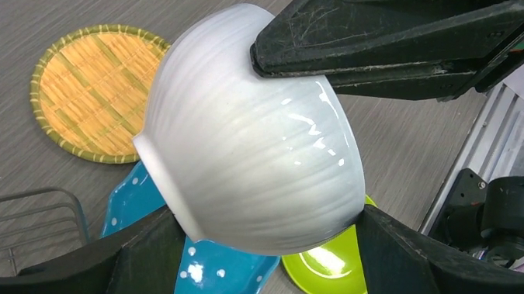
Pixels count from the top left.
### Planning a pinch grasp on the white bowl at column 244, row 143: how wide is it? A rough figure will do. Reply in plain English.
I'd estimate 3 inches.

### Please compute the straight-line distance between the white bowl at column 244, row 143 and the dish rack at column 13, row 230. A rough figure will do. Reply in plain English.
It's about 14 inches.

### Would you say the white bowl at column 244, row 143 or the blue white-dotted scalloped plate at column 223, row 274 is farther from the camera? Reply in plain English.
It would be the blue white-dotted scalloped plate.

